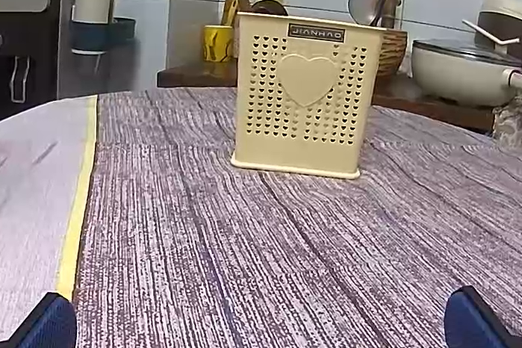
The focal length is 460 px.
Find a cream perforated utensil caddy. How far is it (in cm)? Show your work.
Pixel: (306, 74)
Edge pixels: (237, 88), (370, 102)
Span in pixels = √((370 − 237)² + (102 − 88)²) = 134 px
True span ≈ 13.1 cm
Distance from the camera = focal length × true span ÷ span in pixels = 460 × 13.1 ÷ 134 = 45.0 cm
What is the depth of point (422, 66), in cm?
100.7
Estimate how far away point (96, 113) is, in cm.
61.2
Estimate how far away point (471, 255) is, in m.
0.322
